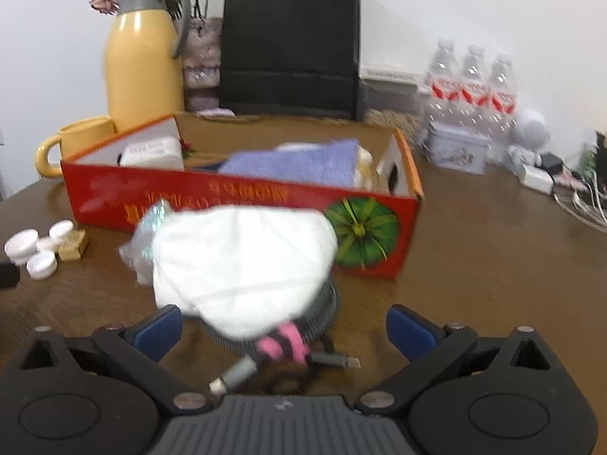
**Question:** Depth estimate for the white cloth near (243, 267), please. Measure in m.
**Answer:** 0.179 m.

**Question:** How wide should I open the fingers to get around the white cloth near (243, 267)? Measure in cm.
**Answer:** 10.3 cm.

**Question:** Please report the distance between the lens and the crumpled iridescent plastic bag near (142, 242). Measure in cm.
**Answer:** 18.0 cm.

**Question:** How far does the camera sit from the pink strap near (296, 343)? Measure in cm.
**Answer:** 15.9 cm.

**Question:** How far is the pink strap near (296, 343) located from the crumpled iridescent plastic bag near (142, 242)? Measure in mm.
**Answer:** 107 mm.

